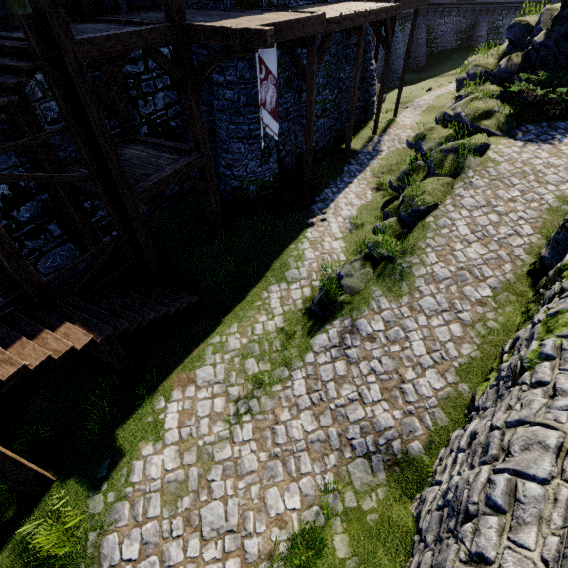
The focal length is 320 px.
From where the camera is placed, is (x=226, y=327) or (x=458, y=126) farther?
(x=458, y=126)

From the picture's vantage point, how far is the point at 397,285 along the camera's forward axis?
322 inches

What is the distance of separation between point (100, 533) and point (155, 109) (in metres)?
12.4

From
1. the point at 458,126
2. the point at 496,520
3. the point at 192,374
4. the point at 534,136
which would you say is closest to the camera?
the point at 496,520

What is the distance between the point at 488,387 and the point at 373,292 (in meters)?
3.30

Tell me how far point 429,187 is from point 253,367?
7688mm

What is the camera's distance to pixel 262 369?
303 inches

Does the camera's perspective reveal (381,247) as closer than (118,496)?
No

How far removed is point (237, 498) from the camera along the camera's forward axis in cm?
598

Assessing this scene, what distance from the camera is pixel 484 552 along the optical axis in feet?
9.76

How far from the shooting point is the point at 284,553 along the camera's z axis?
5.30 meters

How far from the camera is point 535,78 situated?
38.6 ft

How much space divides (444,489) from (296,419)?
3.03 meters

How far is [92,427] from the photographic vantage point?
6728 millimetres

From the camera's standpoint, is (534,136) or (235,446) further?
(534,136)

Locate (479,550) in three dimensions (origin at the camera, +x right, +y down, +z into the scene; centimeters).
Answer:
(185, 250, 301)

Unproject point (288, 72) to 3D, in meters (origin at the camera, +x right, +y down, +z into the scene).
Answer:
(0.20, -8.58, 12.63)

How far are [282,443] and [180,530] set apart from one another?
7.20ft

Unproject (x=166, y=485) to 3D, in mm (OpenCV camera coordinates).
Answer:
(-2162, 3742, 6136)

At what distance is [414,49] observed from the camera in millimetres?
36183

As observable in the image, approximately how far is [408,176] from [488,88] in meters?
6.46

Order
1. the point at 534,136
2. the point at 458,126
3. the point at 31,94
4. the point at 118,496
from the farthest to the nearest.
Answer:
the point at 458,126, the point at 534,136, the point at 31,94, the point at 118,496

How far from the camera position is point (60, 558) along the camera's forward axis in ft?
18.2
